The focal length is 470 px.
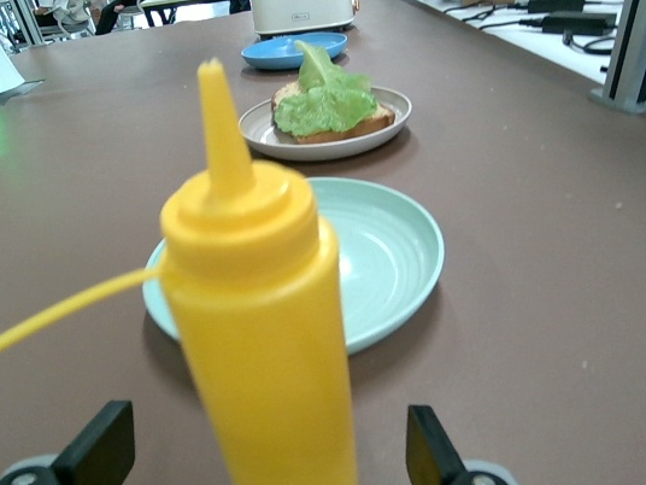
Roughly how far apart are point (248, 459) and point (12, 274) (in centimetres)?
33.2

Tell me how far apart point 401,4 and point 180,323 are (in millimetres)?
1368

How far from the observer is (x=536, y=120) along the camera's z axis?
0.516 m

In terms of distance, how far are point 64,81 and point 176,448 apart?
98.1cm

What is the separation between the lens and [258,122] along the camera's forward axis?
56.1 centimetres

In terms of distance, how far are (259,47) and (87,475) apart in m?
0.901

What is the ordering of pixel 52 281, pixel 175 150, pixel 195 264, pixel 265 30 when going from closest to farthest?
1. pixel 195 264
2. pixel 52 281
3. pixel 175 150
4. pixel 265 30

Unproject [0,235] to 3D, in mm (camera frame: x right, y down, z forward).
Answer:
(-304, -6, 425)

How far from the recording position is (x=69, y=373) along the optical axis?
273 millimetres

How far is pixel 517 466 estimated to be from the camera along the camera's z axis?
0.203 meters

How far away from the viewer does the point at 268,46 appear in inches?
35.88

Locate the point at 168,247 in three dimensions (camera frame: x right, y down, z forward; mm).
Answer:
(-35, 1, 104)

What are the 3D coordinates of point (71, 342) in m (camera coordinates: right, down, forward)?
(-0.164, 0.065, 0.296)

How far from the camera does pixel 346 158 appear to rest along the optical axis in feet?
1.594

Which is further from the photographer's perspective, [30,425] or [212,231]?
[30,425]

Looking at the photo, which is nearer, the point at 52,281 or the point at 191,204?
the point at 191,204

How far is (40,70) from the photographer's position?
3.606ft

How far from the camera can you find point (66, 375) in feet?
0.889

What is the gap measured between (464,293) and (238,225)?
8.95 inches

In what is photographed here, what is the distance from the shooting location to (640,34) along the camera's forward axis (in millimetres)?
472

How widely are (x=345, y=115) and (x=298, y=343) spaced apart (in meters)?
0.420

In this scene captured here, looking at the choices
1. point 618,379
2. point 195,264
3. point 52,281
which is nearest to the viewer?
point 195,264
